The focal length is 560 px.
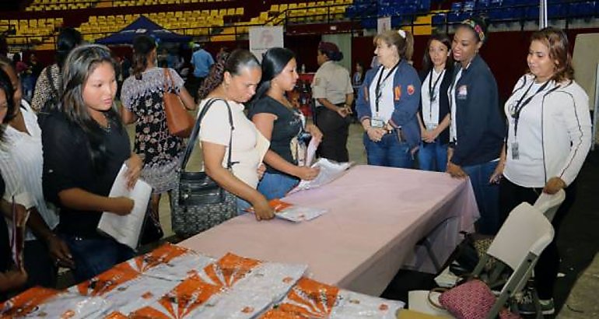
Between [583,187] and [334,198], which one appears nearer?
[334,198]

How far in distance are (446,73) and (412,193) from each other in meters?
1.26

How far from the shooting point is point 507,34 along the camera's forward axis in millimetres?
10758

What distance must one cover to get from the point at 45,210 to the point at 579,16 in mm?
10407

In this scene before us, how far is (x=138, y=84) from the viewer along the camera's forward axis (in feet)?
11.4

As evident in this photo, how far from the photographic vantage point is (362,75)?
1059 centimetres

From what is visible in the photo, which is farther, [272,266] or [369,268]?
[369,268]

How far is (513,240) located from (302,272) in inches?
41.7

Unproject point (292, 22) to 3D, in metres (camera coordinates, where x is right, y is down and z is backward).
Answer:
(-0.21, -3.86, -15.77)

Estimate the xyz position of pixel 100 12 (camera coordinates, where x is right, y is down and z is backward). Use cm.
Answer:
(-770, -571, -2159)

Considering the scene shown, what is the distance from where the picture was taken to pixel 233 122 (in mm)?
2311

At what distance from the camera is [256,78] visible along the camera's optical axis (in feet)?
7.79

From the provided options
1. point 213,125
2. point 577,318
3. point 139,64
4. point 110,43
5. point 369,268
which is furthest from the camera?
point 110,43

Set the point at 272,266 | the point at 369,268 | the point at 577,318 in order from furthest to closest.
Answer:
the point at 577,318, the point at 369,268, the point at 272,266

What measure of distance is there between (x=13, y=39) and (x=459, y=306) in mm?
21759

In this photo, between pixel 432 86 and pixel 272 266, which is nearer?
pixel 272 266

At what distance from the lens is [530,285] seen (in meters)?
2.67

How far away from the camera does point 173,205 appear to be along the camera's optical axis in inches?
92.9

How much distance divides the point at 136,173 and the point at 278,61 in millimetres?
979

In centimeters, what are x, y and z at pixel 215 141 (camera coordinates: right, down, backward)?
(-34, -7, -222)

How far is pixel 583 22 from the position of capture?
33.3 ft

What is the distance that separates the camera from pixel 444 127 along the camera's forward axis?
143 inches

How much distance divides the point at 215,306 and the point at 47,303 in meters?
0.41
